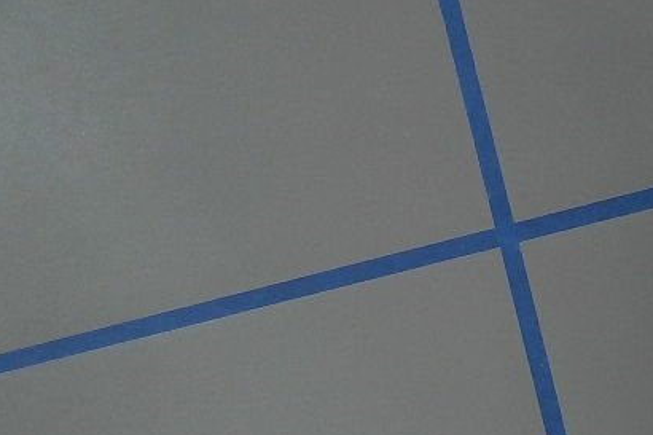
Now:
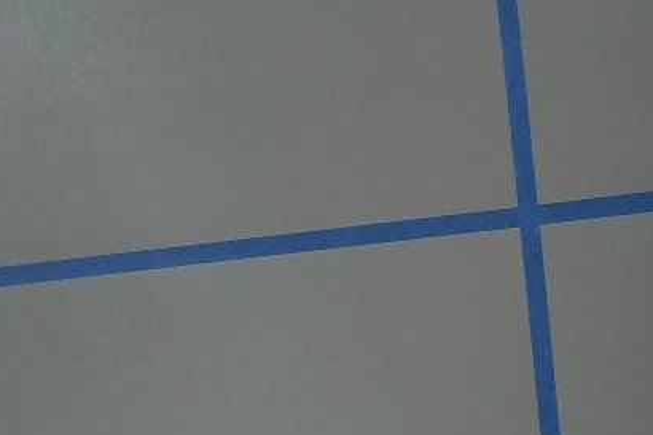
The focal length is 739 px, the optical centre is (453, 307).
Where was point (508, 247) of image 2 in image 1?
[492, 268]
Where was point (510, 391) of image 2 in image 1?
[512, 407]
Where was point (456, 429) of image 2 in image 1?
out of view
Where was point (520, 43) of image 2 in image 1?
[476, 70]
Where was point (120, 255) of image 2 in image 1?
[119, 326]
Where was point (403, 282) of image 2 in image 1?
[395, 315]
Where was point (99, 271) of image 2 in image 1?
[101, 344]
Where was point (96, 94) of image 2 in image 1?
[77, 175]
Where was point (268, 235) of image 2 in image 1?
[258, 287]
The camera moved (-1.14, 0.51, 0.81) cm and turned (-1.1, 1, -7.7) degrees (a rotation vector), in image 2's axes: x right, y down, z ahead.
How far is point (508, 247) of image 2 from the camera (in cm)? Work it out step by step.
Match in image 1: (492, 268)
Lens distortion: small
With the camera's turn undone = (492, 268) rotated by (1.1, -1, 7.7) degrees = (485, 259)
Disparity in x = 485 - 508 = -23 px
Pixels from centre = 485 - 453 = 32 px
Depth = (focal length × move right - pixels from centre × move ahead) / disparity = (739 × (-1.14) - 32 × 0.81) / (-23) = (-842.46 - 25.92) / (-23) = -868.38 / (-23) = 37.8 cm
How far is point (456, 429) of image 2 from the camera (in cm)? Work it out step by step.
Match in image 1: out of view, so can't triangulate
Depth by eye ≈ 37.8 cm
